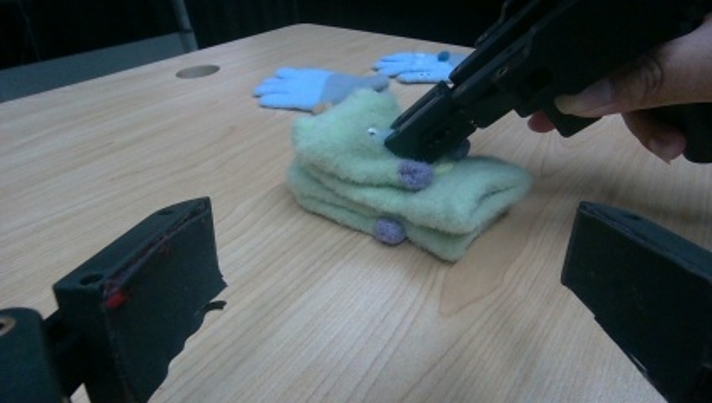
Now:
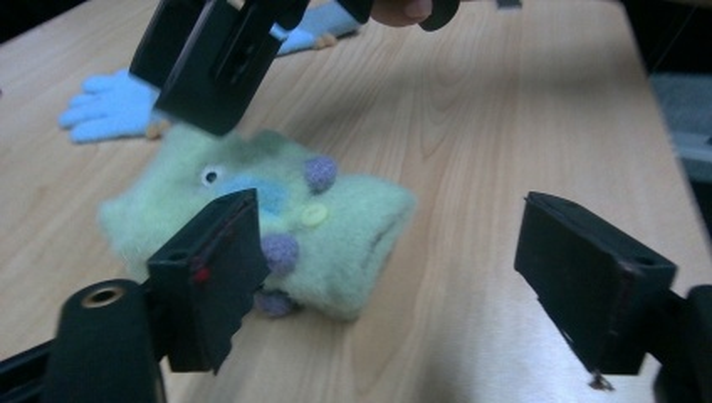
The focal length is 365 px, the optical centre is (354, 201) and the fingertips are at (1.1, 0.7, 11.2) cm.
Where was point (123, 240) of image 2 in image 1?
[309, 143]
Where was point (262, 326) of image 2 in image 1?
[373, 248]
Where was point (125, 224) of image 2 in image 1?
[313, 132]
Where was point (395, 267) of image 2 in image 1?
[493, 241]
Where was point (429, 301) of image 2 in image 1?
[520, 273]
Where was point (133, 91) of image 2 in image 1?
[311, 81]
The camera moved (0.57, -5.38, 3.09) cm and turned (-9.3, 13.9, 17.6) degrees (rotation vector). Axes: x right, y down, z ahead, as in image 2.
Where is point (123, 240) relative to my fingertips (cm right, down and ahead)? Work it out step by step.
Match in image 1: (309, 143)
Lens distortion: small
Without the rotation = (309, 143) rotated by (9.3, -13.9, -17.6) degrees = (185, 107)
Disparity in y = 107 - 240 = -133 px
Pixels from centre = 107 - 201 = -94 px
Depth = (focal length * move down - pixels from centre * move ahead) / disparity = (365 * (-5.38) - (-94) * 3.09) / (-133) = (-1963.7 - (-290.46)) / (-133) = -1673.24 / (-133) = 12.6 cm
Right of the camera = (x - centre x) * depth / focal length = (123 - 354) * 12.6 / 365 = -8.0 cm
Down from the camera = (y - centre y) * depth / focal length = (240 - 201) * 12.6 / 365 = 1.3 cm
From the fingertips = (right, down, depth) - fingertips = (-8.0, 1.3, 12.6) - (1.1, 0.7, 11.2) = (-9.1, 0.6, 1.4) cm
Would the fingertips close on that exact spot? no
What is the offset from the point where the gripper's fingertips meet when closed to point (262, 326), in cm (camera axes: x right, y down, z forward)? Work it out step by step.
Match in image 1: (373, 248)
Lens distortion: small
Without the rotation = (373, 248) rotated by (9.3, -13.9, -17.6) degrees = (289, 195)
Disparity in y = 195 - 326 = -131 px
Pixels from centre = 195 - 201 = -6 px
Depth = (focal length * move down - pixels from centre * move ahead) / disparity = (365 * (-5.38) - (-6) * 3.09) / (-131) = (-1963.7 - (-18.54)) / (-131) = -1945.16 / (-131) = 14.8 cm
Right of the camera = (x - centre x) * depth / focal length = (262 - 354) * 14.8 / 365 = -3.7 cm
Down from the camera = (y - centre y) * depth / focal length = (326 - 201) * 14.8 / 365 = 5.1 cm
From the fingertips = (right, down, depth) - fingertips = (-3.7, 5.1, 14.8) - (1.1, 0.7, 11.2) = (-4.8, 4.4, 3.6) cm
Would the fingertips close on that exact spot? no
